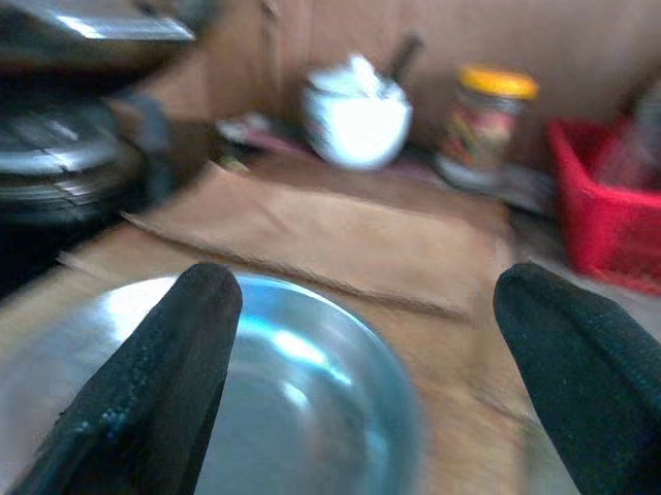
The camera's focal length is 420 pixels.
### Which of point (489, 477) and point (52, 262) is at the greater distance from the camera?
Point (52, 262)

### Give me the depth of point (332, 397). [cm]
Approximately 19.3 cm

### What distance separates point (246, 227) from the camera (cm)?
Approximately 32.7 cm

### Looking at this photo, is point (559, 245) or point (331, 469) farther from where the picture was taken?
Point (559, 245)

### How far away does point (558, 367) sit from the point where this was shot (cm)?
Approximately 7.7 cm

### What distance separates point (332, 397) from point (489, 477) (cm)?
Approximately 7.3 cm

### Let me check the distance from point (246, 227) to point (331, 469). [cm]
Approximately 20.1 cm

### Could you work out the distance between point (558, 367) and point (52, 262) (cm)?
Approximately 30.2 cm

